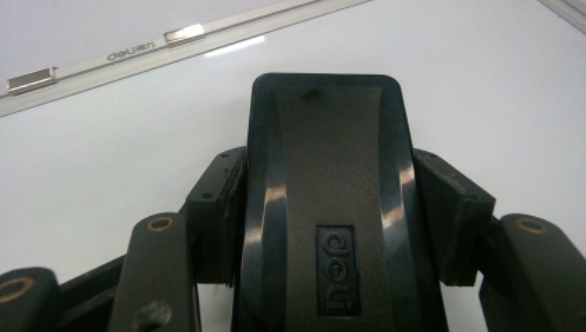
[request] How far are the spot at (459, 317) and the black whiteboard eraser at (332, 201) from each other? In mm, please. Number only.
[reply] 53
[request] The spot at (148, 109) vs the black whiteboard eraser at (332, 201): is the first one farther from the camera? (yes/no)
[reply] Yes
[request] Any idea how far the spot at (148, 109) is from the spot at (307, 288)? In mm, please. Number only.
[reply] 106
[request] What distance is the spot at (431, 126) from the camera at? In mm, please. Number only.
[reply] 138
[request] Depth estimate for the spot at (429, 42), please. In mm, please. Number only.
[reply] 164
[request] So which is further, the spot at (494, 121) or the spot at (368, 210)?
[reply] spot at (494, 121)
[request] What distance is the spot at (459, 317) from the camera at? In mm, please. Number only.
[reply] 89
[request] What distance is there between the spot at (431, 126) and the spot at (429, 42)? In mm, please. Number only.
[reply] 57
